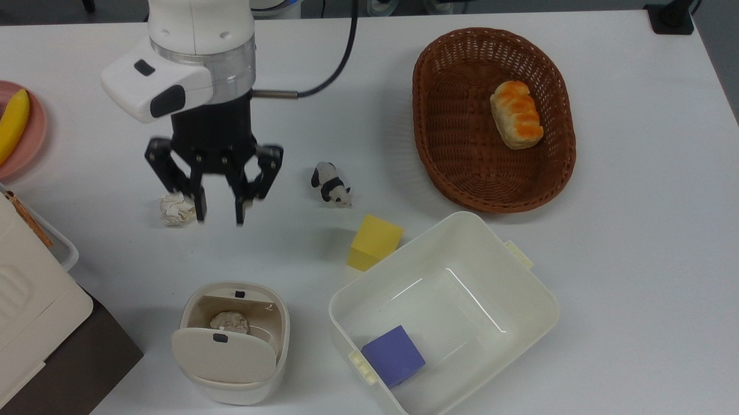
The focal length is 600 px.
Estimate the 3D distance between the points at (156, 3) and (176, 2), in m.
0.022
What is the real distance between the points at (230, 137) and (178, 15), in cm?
12.7
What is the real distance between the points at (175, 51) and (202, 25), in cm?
3.2
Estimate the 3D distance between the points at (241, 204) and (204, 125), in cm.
12.9
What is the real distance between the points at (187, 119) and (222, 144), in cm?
4.0
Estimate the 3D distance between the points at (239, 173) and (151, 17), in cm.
18.8
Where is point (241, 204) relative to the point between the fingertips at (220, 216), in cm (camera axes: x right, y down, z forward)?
2.6, -1.2, -2.9
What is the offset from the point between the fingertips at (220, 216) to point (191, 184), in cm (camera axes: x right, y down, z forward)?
-2.4, -3.1, -5.1
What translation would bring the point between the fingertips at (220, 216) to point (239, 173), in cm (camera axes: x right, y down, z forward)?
2.6, -4.3, -5.2
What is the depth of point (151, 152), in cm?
59.7
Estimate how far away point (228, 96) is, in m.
0.513
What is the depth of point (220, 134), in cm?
54.6
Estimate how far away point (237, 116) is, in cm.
54.3
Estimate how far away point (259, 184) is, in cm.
61.9
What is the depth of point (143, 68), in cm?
48.9
